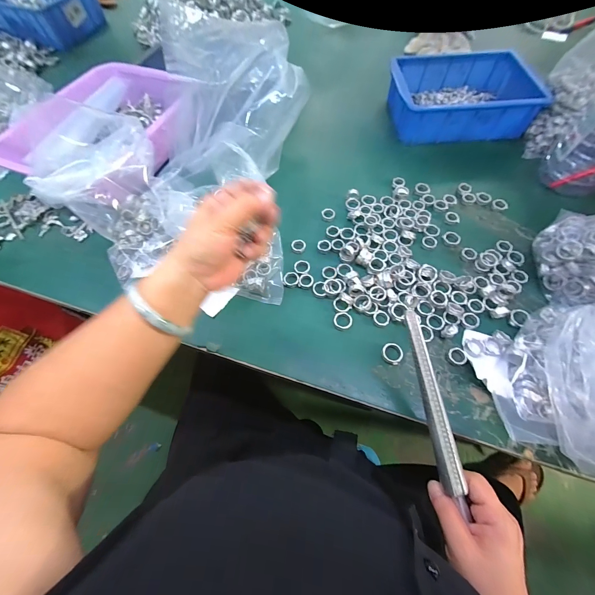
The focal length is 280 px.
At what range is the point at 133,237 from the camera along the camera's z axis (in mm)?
398

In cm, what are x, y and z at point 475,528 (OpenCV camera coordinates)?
(16.5, 21.3, 25.6)

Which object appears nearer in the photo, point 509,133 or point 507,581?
point 507,581

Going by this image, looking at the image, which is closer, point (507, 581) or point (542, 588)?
point (507, 581)

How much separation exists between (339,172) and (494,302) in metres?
0.313

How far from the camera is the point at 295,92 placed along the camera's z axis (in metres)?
0.372

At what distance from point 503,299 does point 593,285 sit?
9.2 cm

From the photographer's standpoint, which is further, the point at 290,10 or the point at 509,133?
the point at 290,10

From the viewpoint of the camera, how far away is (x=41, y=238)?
17.17 inches

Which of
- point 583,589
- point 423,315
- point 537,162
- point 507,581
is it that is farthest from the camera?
point 583,589

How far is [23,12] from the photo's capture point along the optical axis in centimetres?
66.7

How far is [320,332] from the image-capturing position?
1.169 feet

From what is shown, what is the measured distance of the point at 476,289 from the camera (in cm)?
36.7

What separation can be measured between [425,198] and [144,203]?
1.437 feet

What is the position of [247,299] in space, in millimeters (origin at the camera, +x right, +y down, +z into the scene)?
(-69, 3, 377)

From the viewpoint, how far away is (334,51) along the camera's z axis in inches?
27.23

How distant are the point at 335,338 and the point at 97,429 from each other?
0.261 metres

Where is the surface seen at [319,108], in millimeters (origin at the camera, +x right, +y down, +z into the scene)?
(45, -381, 558)

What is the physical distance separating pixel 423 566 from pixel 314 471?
0.342ft

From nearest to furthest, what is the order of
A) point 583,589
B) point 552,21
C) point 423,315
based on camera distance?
point 423,315 → point 552,21 → point 583,589

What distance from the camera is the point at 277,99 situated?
13.59 inches

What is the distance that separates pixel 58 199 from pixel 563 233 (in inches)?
24.63

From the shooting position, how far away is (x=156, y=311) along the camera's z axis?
236mm
